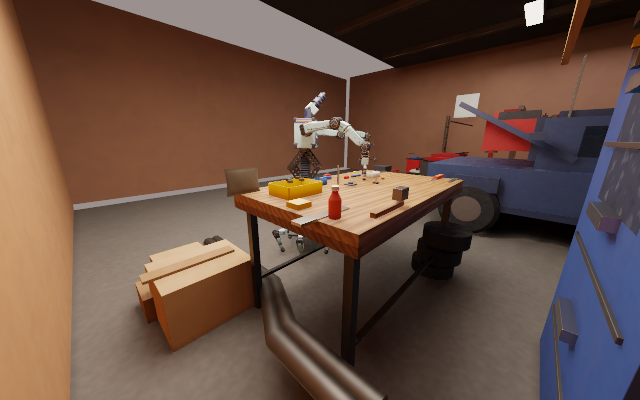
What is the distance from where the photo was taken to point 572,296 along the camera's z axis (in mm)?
954

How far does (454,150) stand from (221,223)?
6.71 m

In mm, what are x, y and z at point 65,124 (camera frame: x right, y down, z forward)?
(-4457, -1322, 3926)

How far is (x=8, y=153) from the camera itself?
113.9 centimetres

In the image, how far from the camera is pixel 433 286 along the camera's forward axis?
1.88 metres

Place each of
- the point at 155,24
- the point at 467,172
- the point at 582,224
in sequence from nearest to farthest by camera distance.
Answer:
the point at 582,224
the point at 467,172
the point at 155,24

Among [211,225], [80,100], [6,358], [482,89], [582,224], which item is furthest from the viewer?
[482,89]

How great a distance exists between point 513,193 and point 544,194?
252 millimetres

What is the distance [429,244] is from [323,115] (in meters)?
7.52

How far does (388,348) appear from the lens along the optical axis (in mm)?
1318

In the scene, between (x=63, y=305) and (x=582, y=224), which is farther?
(x=63, y=305)

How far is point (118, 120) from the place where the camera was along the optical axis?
4.40 metres

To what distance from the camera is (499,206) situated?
263.8 centimetres

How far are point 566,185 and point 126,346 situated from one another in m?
3.91

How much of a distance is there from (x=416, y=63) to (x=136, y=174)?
807.3cm

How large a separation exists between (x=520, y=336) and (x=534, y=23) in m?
5.75

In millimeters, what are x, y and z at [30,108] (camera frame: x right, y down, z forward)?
(-2853, -902, 2209)

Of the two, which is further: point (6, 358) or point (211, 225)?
point (211, 225)

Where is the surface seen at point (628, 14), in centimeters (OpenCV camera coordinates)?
(575.0, -345.8, 417.9)

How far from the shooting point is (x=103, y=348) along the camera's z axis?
1.31 m

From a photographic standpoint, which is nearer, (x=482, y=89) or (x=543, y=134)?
(x=543, y=134)

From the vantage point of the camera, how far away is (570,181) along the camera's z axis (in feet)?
7.41

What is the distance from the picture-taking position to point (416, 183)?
5.662ft
